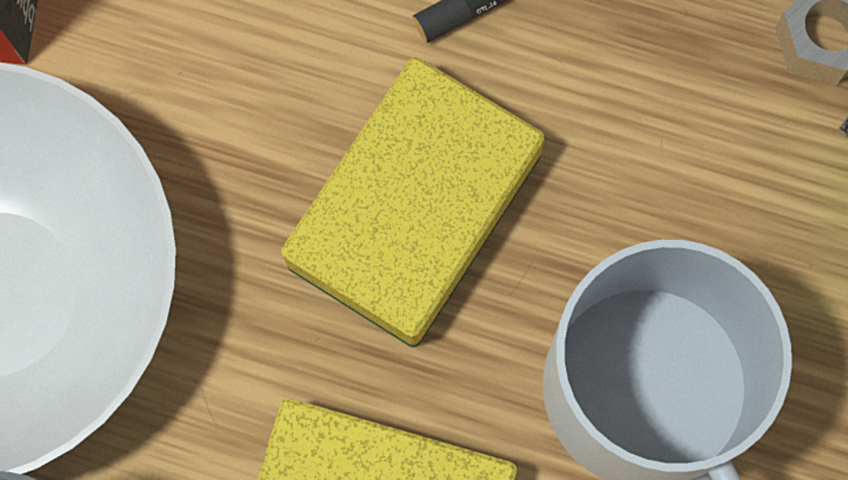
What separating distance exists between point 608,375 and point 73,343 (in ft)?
0.765

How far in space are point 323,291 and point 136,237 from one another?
8.4 cm

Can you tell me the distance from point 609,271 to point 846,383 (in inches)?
5.30

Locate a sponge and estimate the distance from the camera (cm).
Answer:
(413,201), 67.6 cm

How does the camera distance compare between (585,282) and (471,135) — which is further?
(471,135)

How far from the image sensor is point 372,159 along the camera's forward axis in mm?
680

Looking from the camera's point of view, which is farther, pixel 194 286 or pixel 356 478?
pixel 194 286

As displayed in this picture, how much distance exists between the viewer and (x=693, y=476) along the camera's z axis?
627 millimetres

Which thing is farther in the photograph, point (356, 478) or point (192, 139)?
point (192, 139)

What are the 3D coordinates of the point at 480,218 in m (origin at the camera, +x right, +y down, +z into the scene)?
(0.024, -0.009, 0.674)

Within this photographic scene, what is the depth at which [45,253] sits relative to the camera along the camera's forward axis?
2.297 ft

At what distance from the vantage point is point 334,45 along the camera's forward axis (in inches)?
28.56

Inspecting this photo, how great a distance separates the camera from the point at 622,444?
677 mm

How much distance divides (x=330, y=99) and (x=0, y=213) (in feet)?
0.512

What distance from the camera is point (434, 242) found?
2.203ft

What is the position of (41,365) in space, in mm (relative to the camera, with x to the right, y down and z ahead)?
(-166, 55, 688)

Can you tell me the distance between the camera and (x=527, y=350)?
0.691m

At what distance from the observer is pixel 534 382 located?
2.257 ft
